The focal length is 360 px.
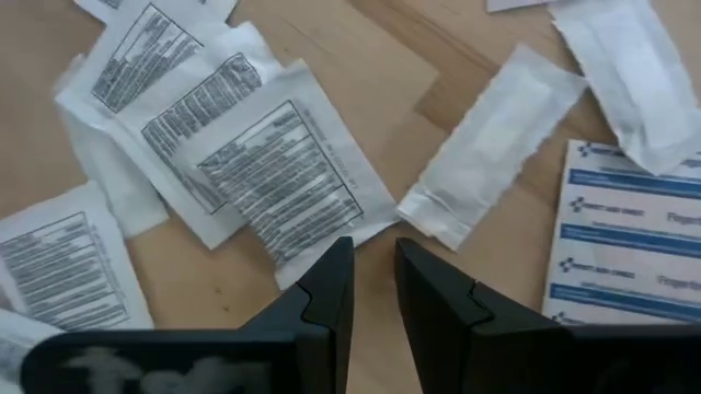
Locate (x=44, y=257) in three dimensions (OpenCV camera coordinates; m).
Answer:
(-0.105, 0.021, 0.123)

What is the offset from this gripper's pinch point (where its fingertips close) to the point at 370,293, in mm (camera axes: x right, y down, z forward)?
(-4, 11, 2)

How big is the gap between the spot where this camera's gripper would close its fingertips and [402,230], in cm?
1.0

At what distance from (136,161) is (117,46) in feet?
0.126

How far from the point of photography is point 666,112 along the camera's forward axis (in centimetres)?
9.5

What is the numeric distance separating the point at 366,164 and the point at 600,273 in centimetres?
7.3

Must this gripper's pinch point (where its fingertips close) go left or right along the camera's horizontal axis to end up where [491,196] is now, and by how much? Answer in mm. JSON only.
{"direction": "right", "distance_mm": 31}

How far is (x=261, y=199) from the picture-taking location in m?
0.108

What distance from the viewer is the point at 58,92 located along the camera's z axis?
123 mm

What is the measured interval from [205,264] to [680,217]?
0.460 ft

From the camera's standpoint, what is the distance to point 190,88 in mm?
113

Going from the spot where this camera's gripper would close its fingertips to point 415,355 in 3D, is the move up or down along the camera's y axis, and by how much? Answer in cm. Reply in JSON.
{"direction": "down", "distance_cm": 2.1}

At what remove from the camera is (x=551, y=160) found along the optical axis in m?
0.101

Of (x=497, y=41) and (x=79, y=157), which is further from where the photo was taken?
(x=79, y=157)

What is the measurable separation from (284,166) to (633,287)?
0.342ft

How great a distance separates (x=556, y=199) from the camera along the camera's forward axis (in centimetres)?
10.2

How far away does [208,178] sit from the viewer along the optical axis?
0.110 metres

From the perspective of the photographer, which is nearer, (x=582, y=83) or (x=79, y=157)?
(x=582, y=83)

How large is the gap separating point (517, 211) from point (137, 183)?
121 millimetres

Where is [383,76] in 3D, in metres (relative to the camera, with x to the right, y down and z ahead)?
(0.011, -0.036, 0.108)

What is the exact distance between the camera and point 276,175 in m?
0.107

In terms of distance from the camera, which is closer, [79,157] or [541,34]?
[541,34]

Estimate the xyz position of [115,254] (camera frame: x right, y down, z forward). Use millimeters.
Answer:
(-79, 20, 121)

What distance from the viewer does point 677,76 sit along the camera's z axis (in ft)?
0.310
